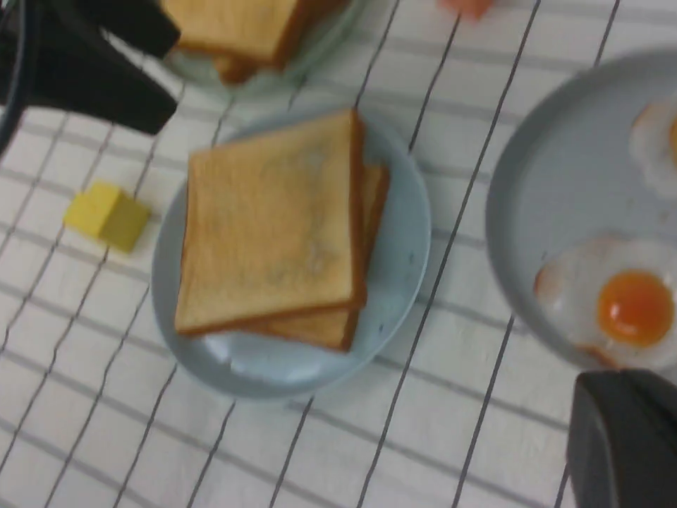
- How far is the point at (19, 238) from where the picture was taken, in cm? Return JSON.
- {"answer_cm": 50.4}
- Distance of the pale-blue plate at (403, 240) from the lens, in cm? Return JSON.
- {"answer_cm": 39.1}
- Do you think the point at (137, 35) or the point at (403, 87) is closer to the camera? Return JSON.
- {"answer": "point at (137, 35)"}
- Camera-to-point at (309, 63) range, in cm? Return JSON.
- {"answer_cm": 44.9}
